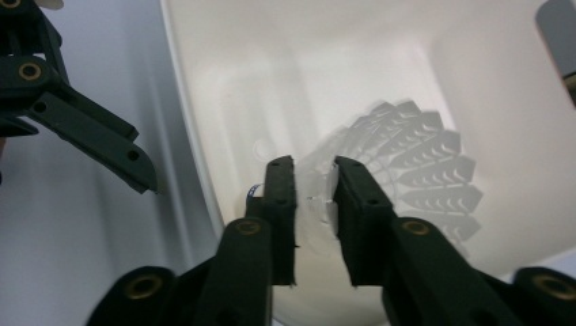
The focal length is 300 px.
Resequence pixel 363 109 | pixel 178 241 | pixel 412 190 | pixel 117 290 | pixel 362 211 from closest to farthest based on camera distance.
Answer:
pixel 117 290 < pixel 362 211 < pixel 412 190 < pixel 178 241 < pixel 363 109

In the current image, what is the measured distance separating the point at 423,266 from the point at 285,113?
19.8 centimetres

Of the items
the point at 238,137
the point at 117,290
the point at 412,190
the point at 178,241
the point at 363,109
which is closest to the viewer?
the point at 117,290

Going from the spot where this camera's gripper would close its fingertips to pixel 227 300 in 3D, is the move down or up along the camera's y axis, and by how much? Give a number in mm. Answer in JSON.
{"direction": "down", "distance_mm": 17}

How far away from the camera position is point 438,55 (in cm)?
28.7

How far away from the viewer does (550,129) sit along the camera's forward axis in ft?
0.717

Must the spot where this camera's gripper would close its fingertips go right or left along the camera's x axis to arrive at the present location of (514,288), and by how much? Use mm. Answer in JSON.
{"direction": "right", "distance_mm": 36}

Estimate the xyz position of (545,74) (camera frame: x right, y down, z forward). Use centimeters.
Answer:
(18.9, -6.5, 21.5)

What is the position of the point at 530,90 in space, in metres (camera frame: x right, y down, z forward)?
(0.187, -0.056, 0.226)

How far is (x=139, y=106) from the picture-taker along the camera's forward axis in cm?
21.9

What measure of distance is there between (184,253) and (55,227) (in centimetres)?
8.3

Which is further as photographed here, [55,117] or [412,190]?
[412,190]

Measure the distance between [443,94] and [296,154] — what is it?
6.48 inches

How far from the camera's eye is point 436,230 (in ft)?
0.233

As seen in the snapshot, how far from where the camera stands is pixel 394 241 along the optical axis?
6.9 cm

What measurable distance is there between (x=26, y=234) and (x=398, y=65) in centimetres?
32.2

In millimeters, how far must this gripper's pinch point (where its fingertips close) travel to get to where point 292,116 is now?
141

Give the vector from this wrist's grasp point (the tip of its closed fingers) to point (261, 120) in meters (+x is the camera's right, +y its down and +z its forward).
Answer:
(-0.030, -0.040, 0.125)

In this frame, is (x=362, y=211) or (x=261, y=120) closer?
(x=362, y=211)

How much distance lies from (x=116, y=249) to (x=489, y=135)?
0.312 meters

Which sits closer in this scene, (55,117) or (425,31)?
(55,117)

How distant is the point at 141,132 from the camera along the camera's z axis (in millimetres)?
216

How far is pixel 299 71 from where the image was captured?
255mm

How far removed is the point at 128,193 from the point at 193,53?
0.107m

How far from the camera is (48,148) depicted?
199 mm

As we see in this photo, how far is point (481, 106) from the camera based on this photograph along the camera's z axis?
263 millimetres

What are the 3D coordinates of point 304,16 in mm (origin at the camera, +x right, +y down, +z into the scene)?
(13, -111, 224)
